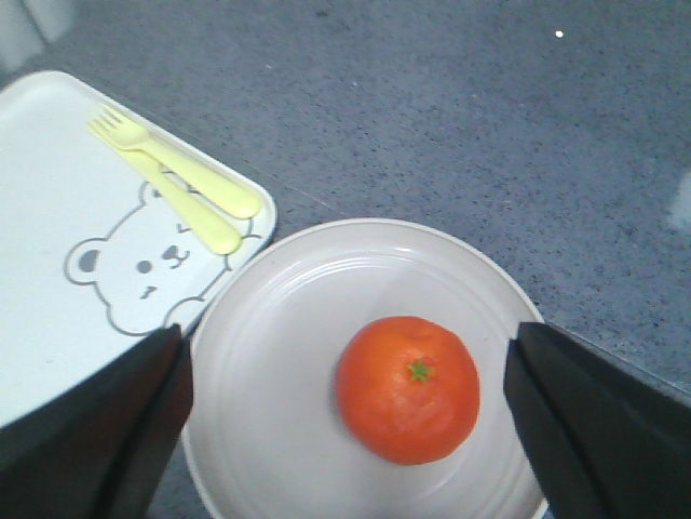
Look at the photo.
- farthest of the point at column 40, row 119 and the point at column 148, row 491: The point at column 40, row 119.
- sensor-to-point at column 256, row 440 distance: 0.284 m.
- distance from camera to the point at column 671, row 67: 0.413 m.
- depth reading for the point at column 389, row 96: 0.417 m.
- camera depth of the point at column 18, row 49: 0.467 m.
